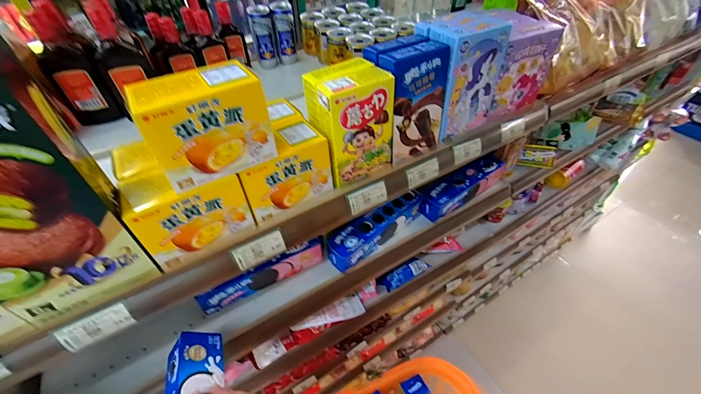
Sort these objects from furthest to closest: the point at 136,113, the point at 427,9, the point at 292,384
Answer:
the point at 427,9 → the point at 292,384 → the point at 136,113

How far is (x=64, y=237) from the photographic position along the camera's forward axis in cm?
26.2

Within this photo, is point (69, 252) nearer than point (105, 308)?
Yes

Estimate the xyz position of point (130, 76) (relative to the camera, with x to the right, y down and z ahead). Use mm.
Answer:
(-407, -222, 579)

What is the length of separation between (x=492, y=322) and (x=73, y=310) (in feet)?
4.957

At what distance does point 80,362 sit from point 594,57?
1.024 metres

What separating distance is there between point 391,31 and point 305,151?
0.521 m

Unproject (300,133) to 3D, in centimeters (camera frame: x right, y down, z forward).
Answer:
(-6.0, -7.6, 37.3)

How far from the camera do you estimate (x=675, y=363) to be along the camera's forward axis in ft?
4.800

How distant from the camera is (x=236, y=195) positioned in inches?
13.43

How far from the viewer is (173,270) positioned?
0.344 metres

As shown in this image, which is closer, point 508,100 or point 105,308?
point 105,308

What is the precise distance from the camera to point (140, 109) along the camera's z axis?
0.249 m

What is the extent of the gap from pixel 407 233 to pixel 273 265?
0.263 meters

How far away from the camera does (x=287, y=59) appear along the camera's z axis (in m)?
0.813

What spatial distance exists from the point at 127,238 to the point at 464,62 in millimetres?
429

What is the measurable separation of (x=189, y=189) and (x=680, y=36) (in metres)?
1.183

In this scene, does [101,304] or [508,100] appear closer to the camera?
[101,304]

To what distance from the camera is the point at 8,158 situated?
215 mm

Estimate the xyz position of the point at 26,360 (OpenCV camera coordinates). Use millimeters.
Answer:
(-306, 155, 297)

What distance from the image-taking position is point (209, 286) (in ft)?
1.237

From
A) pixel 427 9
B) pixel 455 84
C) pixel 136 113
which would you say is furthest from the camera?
pixel 427 9

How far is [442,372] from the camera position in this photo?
699 millimetres
